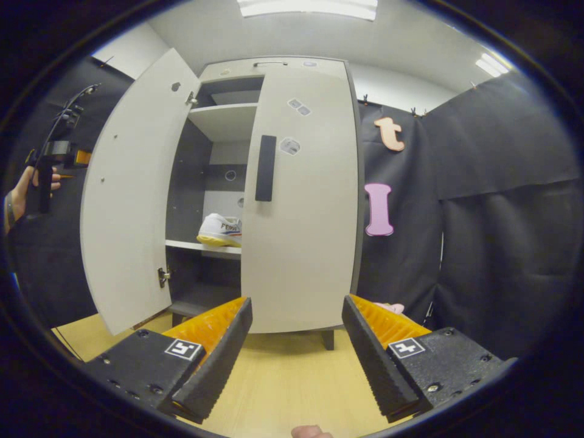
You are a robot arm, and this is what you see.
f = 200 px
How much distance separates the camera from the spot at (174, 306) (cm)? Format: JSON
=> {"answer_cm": 40.4}
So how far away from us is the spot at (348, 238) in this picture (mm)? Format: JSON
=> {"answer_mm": 409}
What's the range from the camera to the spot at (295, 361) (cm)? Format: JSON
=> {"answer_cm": 37.2}
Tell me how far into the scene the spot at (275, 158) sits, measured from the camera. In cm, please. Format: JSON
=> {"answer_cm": 38.9}
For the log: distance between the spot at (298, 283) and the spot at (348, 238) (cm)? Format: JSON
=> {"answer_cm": 15.3}
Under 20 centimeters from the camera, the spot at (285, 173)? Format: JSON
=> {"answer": false}
